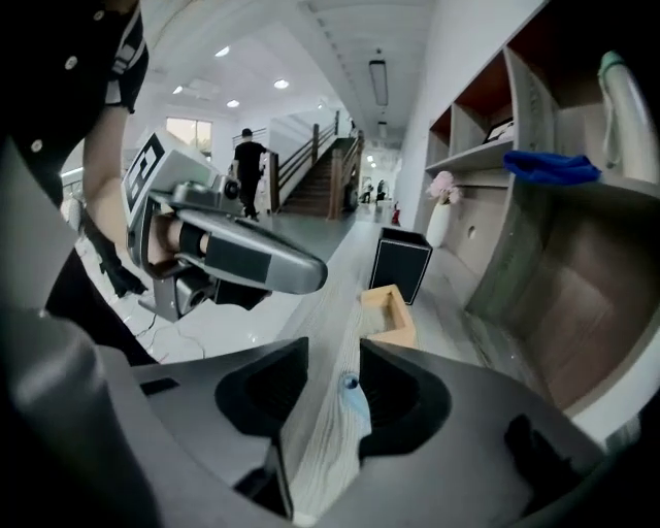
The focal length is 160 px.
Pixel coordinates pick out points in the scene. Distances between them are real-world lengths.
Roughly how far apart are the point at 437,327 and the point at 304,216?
10.317ft

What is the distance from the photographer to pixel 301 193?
11.369ft

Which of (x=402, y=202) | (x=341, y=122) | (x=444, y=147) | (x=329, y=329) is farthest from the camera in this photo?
(x=341, y=122)

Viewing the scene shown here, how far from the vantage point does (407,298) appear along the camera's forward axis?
10.37 inches

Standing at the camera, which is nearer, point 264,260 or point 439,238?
point 264,260

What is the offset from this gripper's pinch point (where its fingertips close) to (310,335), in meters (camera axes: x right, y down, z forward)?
(-0.026, 0.046, 0.099)

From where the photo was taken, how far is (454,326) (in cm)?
22.4

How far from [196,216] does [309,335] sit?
190 mm

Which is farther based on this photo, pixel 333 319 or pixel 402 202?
pixel 402 202

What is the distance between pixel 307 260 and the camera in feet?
0.32

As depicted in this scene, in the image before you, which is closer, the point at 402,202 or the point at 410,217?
the point at 410,217

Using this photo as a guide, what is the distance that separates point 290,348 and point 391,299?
0.20 meters

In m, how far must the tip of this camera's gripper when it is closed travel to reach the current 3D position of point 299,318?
0.14

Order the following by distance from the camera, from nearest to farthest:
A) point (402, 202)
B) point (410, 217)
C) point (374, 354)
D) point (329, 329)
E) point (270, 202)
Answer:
point (374, 354), point (329, 329), point (410, 217), point (402, 202), point (270, 202)

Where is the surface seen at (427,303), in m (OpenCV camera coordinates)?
(0.185, 0.077, 0.277)

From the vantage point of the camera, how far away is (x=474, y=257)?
16.09 inches

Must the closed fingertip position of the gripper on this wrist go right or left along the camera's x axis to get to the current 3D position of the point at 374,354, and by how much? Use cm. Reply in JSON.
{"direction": "right", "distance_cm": 3.0}

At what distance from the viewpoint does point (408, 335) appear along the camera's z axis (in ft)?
0.55

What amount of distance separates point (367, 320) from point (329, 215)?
2.86m

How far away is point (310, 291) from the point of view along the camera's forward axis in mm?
99

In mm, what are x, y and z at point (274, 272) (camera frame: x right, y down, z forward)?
(-35, 5, 89)

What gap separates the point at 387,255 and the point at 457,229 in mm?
535

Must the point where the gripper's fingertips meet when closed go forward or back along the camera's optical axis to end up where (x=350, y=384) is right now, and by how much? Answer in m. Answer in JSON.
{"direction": "forward", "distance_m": 0.042}

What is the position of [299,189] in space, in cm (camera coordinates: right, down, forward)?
(-85.8, -187.4, 357.7)

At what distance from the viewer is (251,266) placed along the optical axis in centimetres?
8.5

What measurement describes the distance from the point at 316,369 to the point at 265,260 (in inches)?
5.84

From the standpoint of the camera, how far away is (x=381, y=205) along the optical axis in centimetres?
456.6
